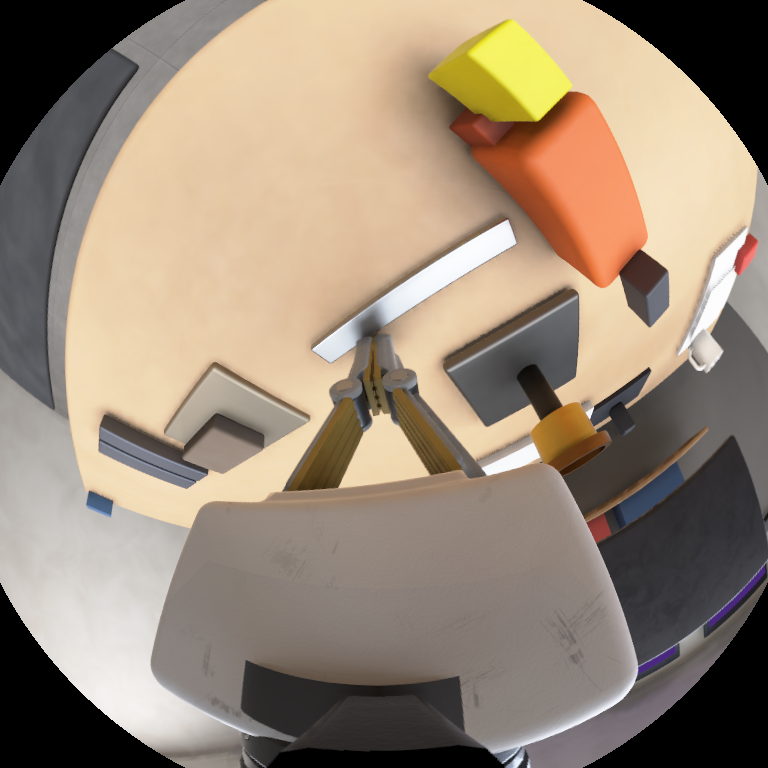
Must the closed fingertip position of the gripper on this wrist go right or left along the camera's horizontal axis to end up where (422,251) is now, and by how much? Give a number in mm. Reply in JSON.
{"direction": "right", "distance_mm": 28}

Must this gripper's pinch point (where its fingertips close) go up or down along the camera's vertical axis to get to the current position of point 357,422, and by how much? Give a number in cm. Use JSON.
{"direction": "down", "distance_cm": 3.4}

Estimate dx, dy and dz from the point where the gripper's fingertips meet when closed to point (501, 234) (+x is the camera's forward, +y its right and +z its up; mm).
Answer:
(-40, 77, 77)

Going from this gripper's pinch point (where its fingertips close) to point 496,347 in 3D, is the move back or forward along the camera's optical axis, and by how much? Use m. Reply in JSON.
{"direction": "forward", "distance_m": 0.026}

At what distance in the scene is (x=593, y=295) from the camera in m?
0.19

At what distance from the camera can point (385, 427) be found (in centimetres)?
29.0

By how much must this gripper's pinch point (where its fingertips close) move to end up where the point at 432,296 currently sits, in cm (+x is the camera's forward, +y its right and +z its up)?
(-0.3, 3.8, 4.4)

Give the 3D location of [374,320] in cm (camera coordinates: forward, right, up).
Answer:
(16.9, -0.6, 4.2)

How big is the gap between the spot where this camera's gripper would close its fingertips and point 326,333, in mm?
40

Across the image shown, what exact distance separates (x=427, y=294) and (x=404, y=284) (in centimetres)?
1.8

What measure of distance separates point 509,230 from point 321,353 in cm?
15.3

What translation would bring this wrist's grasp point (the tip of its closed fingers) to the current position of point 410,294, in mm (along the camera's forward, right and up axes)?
(-13, 21, 41)

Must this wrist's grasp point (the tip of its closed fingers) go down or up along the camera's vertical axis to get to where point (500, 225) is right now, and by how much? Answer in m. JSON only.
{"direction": "up", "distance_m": 0.081}

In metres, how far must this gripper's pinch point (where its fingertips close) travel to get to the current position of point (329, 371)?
0.05

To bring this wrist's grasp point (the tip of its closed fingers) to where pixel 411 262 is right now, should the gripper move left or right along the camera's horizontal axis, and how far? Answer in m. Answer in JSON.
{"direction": "right", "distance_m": 0.021}

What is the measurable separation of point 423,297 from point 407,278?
0.02 m

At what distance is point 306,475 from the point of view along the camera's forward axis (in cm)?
8.4

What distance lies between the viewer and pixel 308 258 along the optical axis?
5.23 inches

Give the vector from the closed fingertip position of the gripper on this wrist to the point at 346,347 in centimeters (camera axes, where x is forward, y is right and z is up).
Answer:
(1.1, -2.2, 1.1)

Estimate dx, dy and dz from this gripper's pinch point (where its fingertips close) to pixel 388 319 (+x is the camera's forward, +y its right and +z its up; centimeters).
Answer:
(-0.1, 0.8, 2.8)
